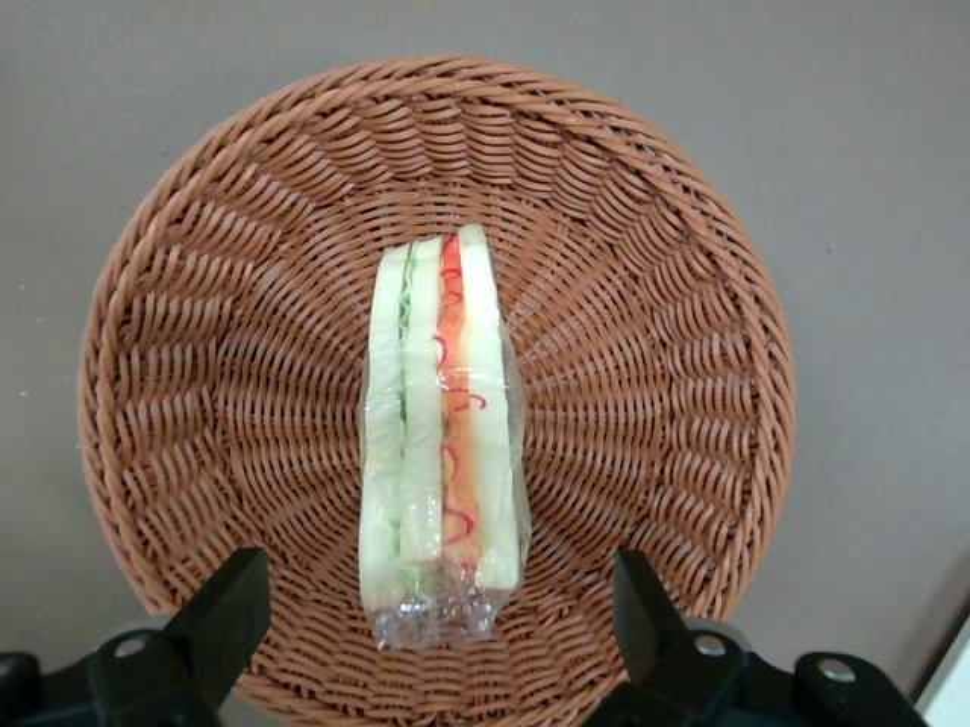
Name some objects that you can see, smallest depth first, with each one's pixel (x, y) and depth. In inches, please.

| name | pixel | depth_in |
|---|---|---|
| wrapped sandwich | [444, 532] | 6.9 |
| brown wicker basket | [223, 344] | 10.9 |

